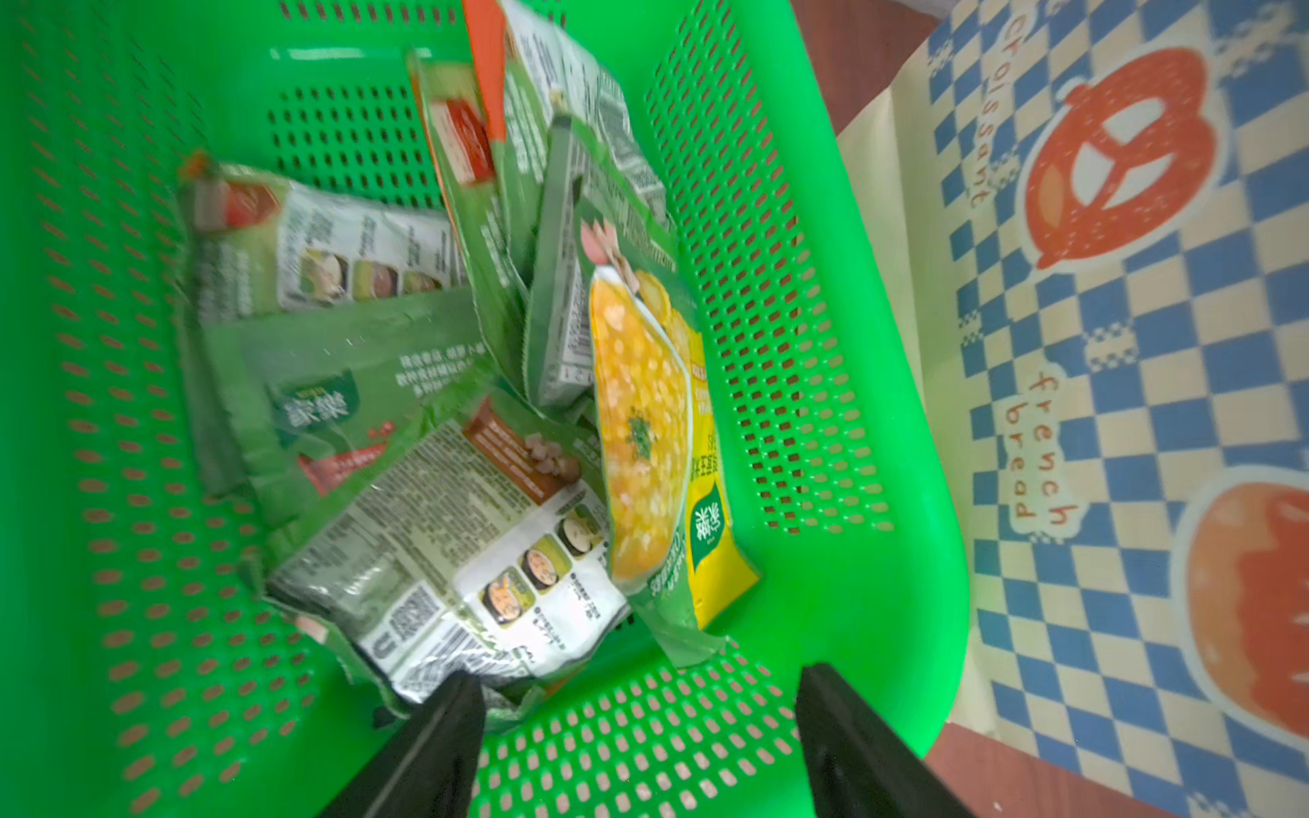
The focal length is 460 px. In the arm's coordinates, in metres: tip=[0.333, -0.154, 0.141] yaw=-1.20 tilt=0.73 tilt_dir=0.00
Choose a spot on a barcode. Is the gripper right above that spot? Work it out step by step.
Barcode: pixel (416, 611)
Going straight down, the gripper lands at: (570, 600)
Offset right in the image ~ -0.056 m
Offset up in the image ~ -0.001 m
Image right, in the arm's axes = (cos(yaw), sin(yaw)) = (cos(-1.20), sin(-1.20)) = (0.362, -0.932)
Image up, in the arm's axes = (-sin(yaw), cos(yaw)) = (0.932, 0.362)
Move = offset right * image right + offset up * image up = -0.056 * (0.362, -0.932) + (-0.001) * (0.932, 0.362) = (-0.021, 0.052) m
Goal = tip + move = (0.333, -0.154) + (-0.021, 0.052) = (0.312, -0.102) m
Distance to move = sqrt((-0.021)**2 + 0.052**2) = 0.056 m
Lined up (within 0.02 m)? 0.056 >= 0.02, so no
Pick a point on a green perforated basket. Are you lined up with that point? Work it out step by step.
Green perforated basket: pixel (174, 705)
Going straight down, the gripper lands at: (570, 600)
Offset right in the image ~ -0.116 m
Offset up in the image ~ -0.018 m
Image right, in the arm's axes = (cos(yaw), sin(yaw)) = (cos(-1.20), sin(-1.20)) = (0.362, -0.932)
Image up, in the arm's axes = (-sin(yaw), cos(yaw)) = (0.932, 0.362)
Move = offset right * image right + offset up * image up = -0.116 * (0.362, -0.932) + (-0.018) * (0.932, 0.362) = (-0.059, 0.102) m
Goal = tip + move = (0.333, -0.154) + (-0.059, 0.102) = (0.274, -0.052) m
Distance to move = sqrt((-0.059)**2 + 0.102**2) = 0.118 m
Lined up (within 0.02 m)? 0.118 >= 0.02, so no
